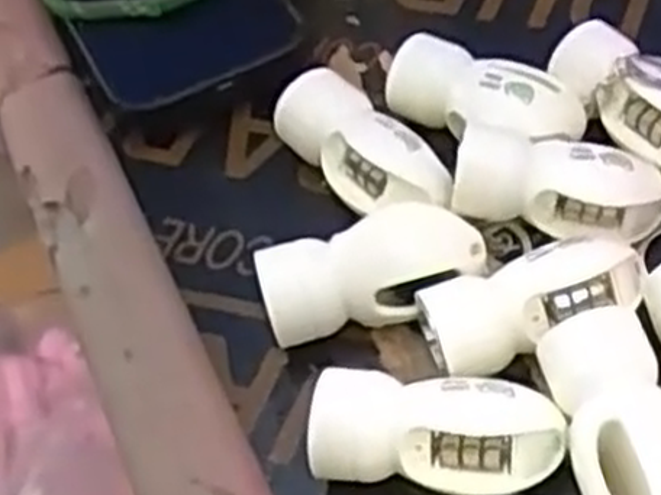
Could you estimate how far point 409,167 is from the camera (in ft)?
1.146

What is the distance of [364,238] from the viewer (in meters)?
0.334

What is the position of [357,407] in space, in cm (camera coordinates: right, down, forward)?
(0.8, 4.2, 29.5)

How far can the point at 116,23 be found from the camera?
0.434 m

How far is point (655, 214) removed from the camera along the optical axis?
337mm

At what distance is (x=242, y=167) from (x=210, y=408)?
105 millimetres

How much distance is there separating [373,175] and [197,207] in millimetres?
69

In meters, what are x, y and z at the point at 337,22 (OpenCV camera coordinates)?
(0.004, -0.087, 0.435)

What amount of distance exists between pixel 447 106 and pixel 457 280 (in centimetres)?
7.7

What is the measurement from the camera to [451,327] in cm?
31.8

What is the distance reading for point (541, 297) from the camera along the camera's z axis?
309 mm

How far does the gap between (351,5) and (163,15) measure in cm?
7.2

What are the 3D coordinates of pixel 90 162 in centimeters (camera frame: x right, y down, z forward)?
(-7.9, -2.9, 39.5)

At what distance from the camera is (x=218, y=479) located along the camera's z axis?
312 mm

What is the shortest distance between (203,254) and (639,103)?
0.151 meters

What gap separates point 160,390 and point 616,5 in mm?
223

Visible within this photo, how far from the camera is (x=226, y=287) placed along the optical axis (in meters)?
0.366

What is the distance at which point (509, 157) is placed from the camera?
0.335m
